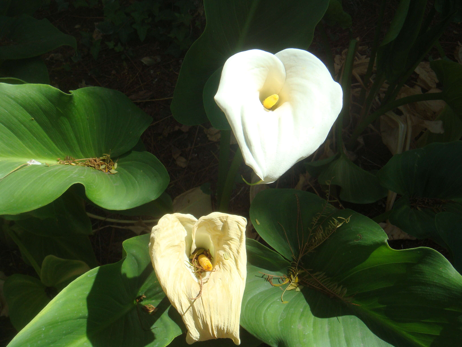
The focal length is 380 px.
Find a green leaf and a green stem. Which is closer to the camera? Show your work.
Green leaf: at (38, 290), depth ≈ 45.5 cm
Green stem: at (345, 93), depth ≈ 52.2 cm
Compare the depths: 45.5 < 52.2
Closer: green leaf
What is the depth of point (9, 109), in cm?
37.4
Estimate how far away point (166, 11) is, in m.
0.608
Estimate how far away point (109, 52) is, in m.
0.635
